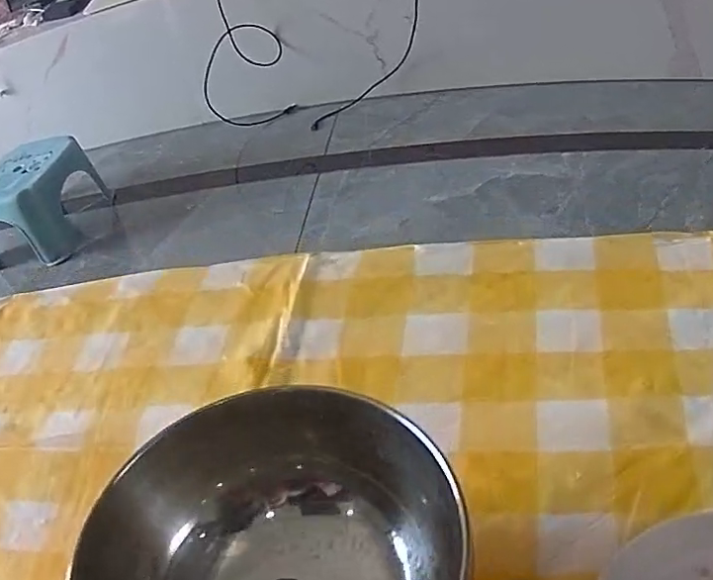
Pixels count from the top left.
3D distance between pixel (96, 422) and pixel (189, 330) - 0.072 meters
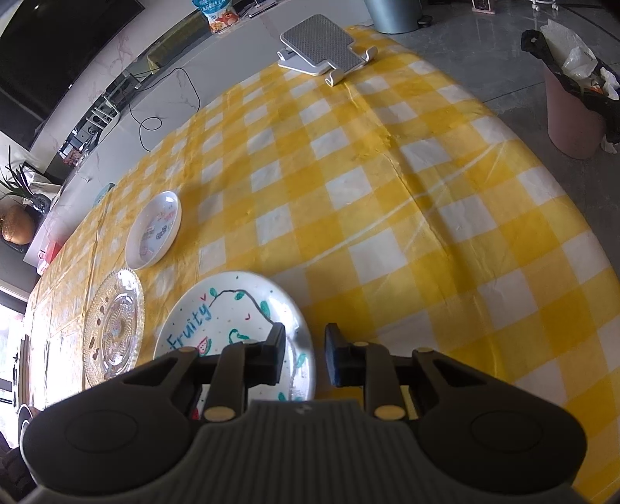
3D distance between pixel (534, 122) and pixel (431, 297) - 0.791 meters
